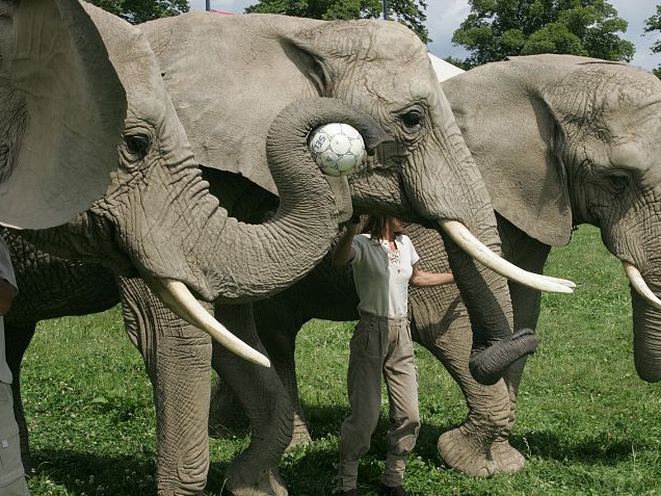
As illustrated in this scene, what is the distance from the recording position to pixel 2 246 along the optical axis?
13.2ft

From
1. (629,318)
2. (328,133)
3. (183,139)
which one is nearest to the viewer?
(183,139)

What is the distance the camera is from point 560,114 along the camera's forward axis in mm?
6536

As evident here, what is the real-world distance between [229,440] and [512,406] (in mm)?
1789

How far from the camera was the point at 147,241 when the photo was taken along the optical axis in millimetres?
3373

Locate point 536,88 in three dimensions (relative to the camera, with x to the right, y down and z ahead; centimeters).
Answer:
(126, -97, 669)

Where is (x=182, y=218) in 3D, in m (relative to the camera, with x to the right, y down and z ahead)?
(-0.47, -0.09, 3.45)

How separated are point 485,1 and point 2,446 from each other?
52.7 metres

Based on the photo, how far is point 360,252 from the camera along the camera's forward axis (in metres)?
5.46

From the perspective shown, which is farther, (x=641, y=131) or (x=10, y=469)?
(x=641, y=131)

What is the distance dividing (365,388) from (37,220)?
2.69m

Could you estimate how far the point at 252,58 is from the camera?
543 cm

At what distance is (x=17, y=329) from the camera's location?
20.0 ft

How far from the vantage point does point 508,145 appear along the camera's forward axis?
6627 millimetres

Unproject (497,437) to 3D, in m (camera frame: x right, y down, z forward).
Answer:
(0.96, 1.08, 6.30)

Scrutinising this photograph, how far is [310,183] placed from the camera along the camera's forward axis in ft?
13.5

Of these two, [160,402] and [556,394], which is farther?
[556,394]

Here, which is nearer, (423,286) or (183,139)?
(183,139)

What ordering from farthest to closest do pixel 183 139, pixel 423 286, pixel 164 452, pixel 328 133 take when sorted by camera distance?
1. pixel 423 286
2. pixel 164 452
3. pixel 328 133
4. pixel 183 139

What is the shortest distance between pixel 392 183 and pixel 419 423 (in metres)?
1.24

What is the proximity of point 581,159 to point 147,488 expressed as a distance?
3094 mm

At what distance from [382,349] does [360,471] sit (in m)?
1.05

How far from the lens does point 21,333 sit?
6.14 m
